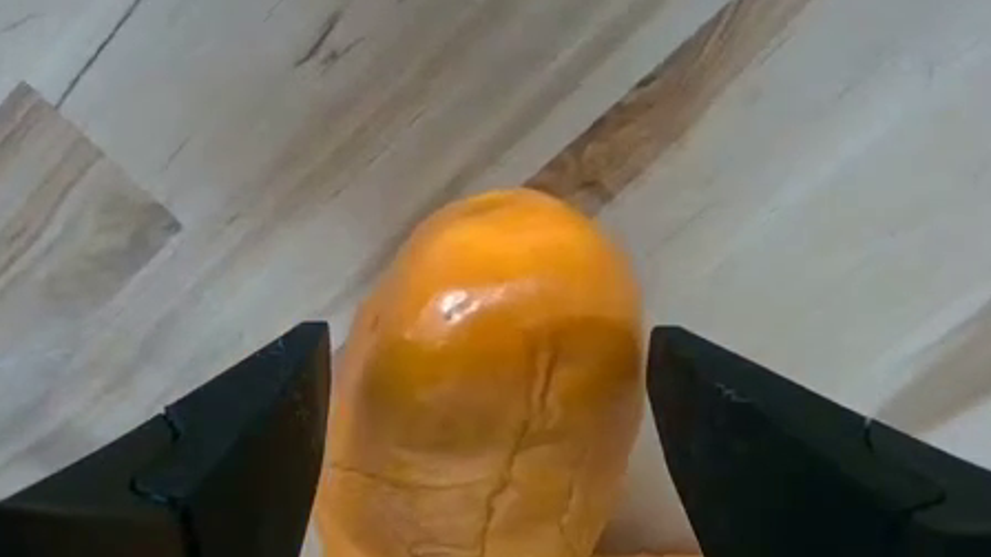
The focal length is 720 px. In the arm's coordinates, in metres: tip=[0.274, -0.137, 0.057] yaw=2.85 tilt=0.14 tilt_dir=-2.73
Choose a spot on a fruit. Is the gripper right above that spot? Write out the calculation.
Fruit: pixel (487, 392)
Going straight down, the gripper lands at: (484, 359)
Offset right in the image ≈ 0.001 m
Offset up in the image ≈ -0.005 m
Image right, in the arm's axes = (cos(yaw), sin(yaw)) = (cos(2.85), sin(2.85)) = (-0.958, 0.287)
Image up, in the arm's axes = (-sin(yaw), cos(yaw)) = (-0.287, -0.958)
Move = offset right * image right + offset up * image up = 0.001 * (-0.958, 0.287) + (-0.005) * (-0.287, -0.958) = (0.000, 0.005) m
Target = tip + move = (0.274, -0.137) + (0.000, 0.005) = (0.274, -0.132) m
Length of the move = sqrt(0.000^2 + 0.005^2) = 0.005 m
Lined up (within 0.02 m)? 0.005 < 0.02, so yes
